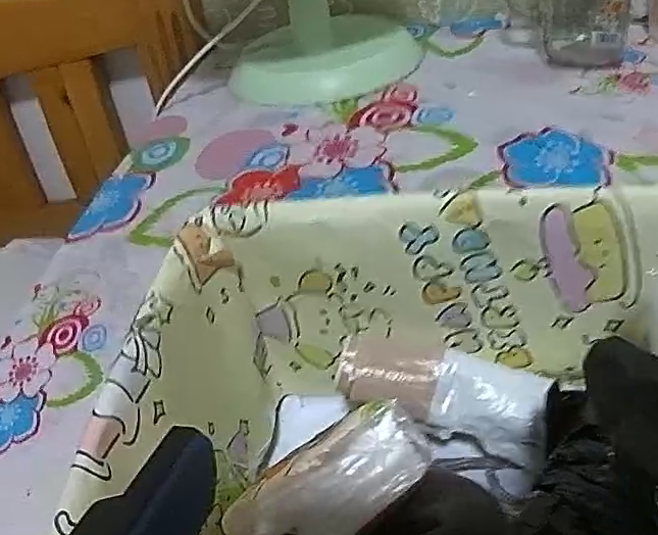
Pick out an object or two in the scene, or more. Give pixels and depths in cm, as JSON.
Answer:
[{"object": "black plastic bag", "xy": [557, 523], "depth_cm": 12.9}, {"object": "pale yellow fabric bin", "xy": [496, 257], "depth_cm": 19.5}]

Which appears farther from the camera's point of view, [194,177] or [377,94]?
[377,94]

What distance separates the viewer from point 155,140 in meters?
0.489

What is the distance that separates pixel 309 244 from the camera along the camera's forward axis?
201mm

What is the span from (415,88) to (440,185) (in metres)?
0.148

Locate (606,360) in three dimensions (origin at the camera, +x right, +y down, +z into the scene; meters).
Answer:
(0.045, 0.015, 0.094)

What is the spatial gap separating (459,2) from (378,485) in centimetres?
56.6

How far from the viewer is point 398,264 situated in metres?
0.200

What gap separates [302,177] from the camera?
405mm

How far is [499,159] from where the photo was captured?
38.5 cm

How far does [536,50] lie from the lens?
0.517 meters

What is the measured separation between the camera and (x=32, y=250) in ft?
1.816

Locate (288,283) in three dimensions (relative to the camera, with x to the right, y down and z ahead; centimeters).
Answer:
(-1.4, 0.5, 21.2)

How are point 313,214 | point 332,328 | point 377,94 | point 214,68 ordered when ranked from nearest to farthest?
1. point 313,214
2. point 332,328
3. point 377,94
4. point 214,68

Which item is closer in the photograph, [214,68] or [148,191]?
[148,191]

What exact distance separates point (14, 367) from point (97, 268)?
84 mm

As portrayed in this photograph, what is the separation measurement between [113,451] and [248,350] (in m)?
0.081

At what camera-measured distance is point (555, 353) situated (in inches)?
8.36
